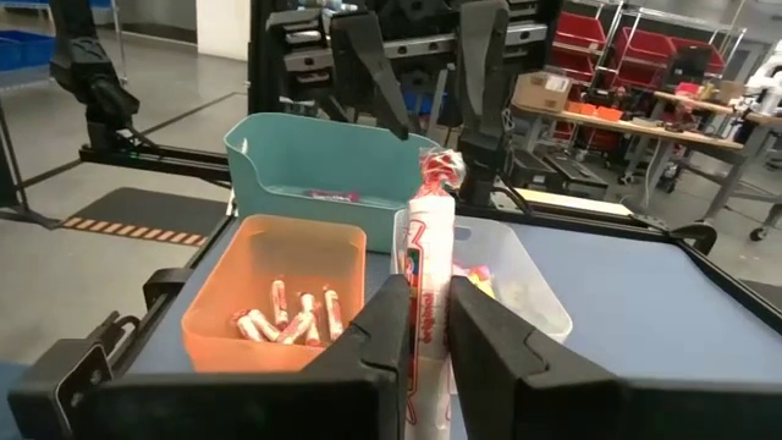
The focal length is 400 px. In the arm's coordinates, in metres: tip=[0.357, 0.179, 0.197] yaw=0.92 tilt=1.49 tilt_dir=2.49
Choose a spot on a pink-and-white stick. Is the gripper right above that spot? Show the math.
Pink-and-white stick: pixel (428, 256)
Going straight down, the gripper lands at: (431, 288)
Offset right in the image ≈ -0.003 m
Offset up in the image ≈ -0.003 m
Image right, in the arm's axes = (cos(yaw), sin(yaw)) = (cos(0.92), sin(0.92)) = (0.606, 0.796)
Image up, in the arm's axes = (-sin(yaw), cos(yaw)) = (-0.796, 0.606)
Move = offset right · image right + offset up · image up = -0.003 · (0.606, 0.796) + (-0.003) · (-0.796, 0.606) = (0.001, -0.004) m
New position = tip + move = (0.357, 0.179) + (0.001, -0.004) = (0.358, 0.175) m
Length of the move = √(0.001² + (-0.004)²) = 0.004 m
Lined up (within 0.02 m)? 0.004 < 0.02, so yes
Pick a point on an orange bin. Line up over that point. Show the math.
Orange bin: pixel (275, 287)
Going straight down, the gripper lands at: (431, 288)
Offset right in the image ≈ -0.115 m
Offset up in the image ≈ 0.245 m
Image right, in the arm's axes = (cos(yaw), sin(yaw)) = (cos(0.92), sin(0.92)) = (0.606, 0.796)
Image up, in the arm's axes = (-sin(yaw), cos(yaw)) = (-0.796, 0.606)
Move = offset right · image right + offset up · image up = -0.115 · (0.606, 0.796) + 0.245 · (-0.796, 0.606) = (-0.265, 0.057) m
New position = tip + move = (0.357, 0.179) + (-0.265, 0.057) = (0.092, 0.236) m
Length of the move = √((-0.265)² + 0.057²) = 0.271 m
Already lined up (within 0.02 m)? 0.271 ≥ 0.02, so no
